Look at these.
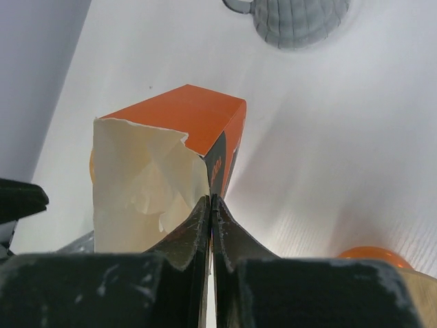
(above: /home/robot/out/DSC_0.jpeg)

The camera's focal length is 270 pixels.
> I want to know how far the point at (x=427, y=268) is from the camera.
262 mm
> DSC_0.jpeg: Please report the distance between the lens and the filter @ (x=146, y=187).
148 mm
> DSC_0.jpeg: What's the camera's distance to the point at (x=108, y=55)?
442 mm
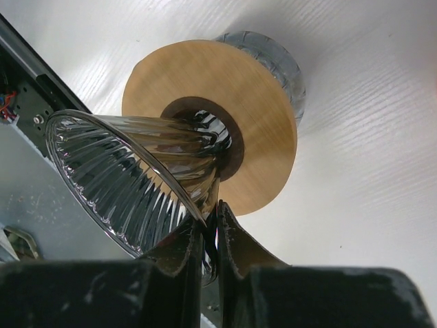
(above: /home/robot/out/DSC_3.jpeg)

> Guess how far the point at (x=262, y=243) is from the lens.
351 mm
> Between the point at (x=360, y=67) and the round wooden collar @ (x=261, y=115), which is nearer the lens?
the round wooden collar @ (x=261, y=115)
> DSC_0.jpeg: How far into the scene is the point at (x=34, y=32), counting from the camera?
467 mm
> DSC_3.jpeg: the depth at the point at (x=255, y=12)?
218 mm
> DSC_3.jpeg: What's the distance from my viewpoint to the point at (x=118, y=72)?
301 mm
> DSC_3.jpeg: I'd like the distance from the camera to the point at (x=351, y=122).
234 mm
